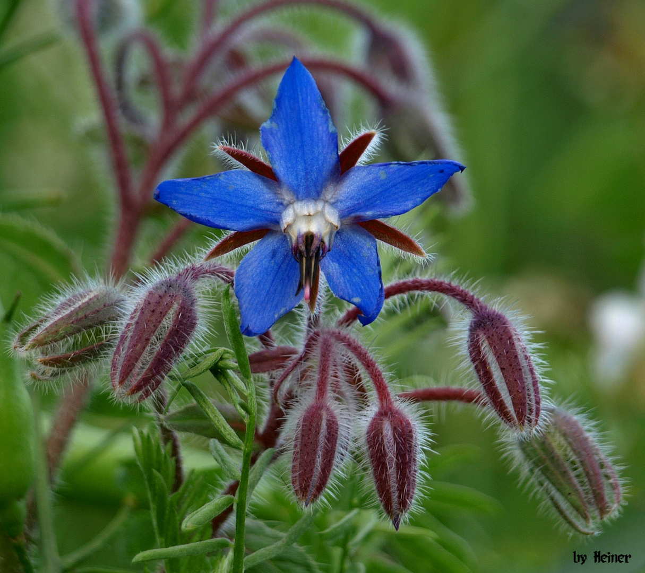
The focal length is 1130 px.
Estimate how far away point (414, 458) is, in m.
0.10
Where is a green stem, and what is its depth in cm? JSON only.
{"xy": [244, 480], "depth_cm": 9.1}
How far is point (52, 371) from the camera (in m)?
0.10
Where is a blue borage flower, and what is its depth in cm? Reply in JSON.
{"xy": [307, 210], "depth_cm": 9.6}
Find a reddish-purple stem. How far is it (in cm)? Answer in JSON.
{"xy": [421, 287], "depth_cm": 10.3}
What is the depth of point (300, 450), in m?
0.10
